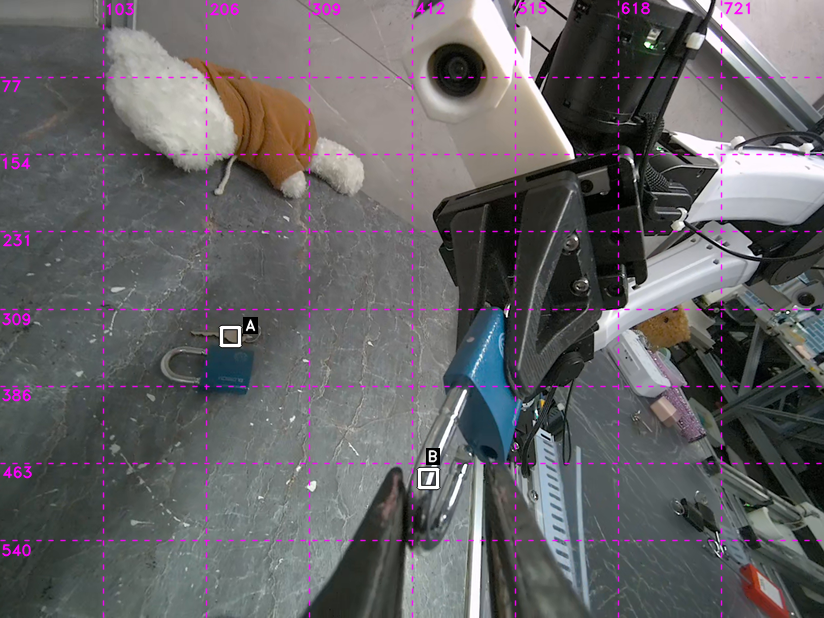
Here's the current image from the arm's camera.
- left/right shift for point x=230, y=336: left 0.197 m
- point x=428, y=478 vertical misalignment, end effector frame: up 0.013 m
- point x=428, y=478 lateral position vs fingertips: left 0.004 m
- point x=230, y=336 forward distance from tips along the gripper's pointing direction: 0.208 m
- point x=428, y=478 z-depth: 0.083 m
